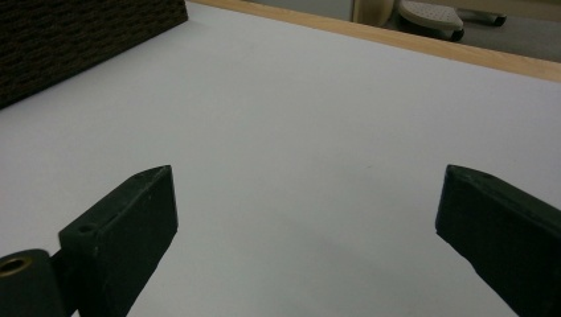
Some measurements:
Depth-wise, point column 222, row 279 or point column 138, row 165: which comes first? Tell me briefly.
Point column 222, row 279 sits closer.
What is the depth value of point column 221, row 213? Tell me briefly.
That's 22.5 cm.
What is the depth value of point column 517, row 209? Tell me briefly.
6.8 cm, roughly.
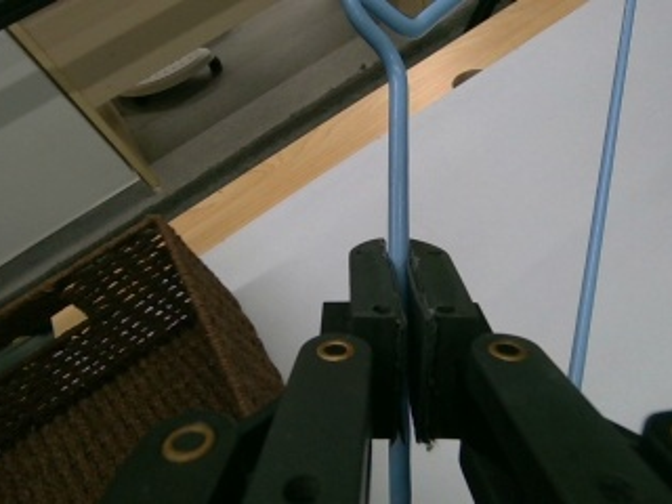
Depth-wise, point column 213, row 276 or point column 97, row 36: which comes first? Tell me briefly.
Point column 213, row 276 sits closer.
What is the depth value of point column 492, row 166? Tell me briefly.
That's 42.3 cm.
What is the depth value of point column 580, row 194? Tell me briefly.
38.1 cm, roughly.
